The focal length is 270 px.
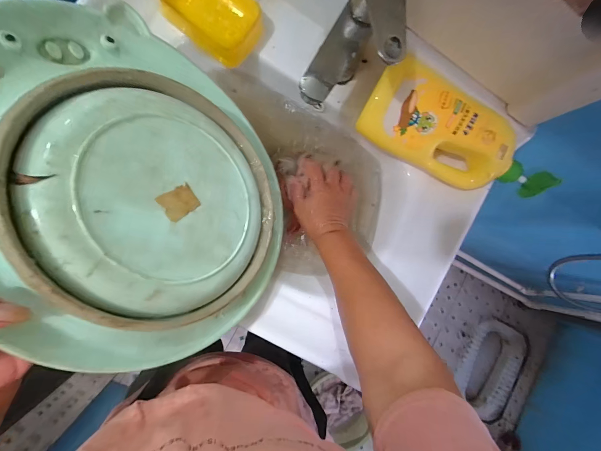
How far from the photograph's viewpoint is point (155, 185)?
0.870ft

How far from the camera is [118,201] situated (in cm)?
23.8

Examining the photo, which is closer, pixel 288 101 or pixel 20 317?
pixel 20 317

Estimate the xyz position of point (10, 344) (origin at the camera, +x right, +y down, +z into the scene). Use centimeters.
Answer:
(-20.3, 8.3, 19.4)

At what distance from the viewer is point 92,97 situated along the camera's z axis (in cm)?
23.8

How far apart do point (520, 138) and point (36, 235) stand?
58.6cm

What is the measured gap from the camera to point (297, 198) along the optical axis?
0.415 metres

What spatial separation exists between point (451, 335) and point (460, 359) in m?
0.131

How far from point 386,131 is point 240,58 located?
237 mm

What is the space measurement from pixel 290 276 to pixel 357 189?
0.182m

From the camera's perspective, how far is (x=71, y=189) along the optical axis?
213mm

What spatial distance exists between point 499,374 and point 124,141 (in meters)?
1.843

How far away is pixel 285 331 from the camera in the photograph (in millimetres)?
392

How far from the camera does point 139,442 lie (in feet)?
0.691

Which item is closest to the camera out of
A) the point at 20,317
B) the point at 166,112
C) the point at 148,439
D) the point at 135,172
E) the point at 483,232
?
the point at 20,317

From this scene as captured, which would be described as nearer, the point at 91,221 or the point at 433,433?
the point at 433,433

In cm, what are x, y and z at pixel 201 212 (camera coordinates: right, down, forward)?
(-10.7, -1.3, 29.7)

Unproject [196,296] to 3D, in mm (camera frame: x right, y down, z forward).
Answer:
(-105, 72, 278)

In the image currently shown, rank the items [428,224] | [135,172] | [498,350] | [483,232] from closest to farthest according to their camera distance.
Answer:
[135,172] → [428,224] → [483,232] → [498,350]

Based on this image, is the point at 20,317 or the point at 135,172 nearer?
the point at 20,317

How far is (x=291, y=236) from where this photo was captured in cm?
46.3

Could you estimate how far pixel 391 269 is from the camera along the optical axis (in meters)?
0.439

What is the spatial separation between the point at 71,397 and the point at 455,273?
4.939 feet
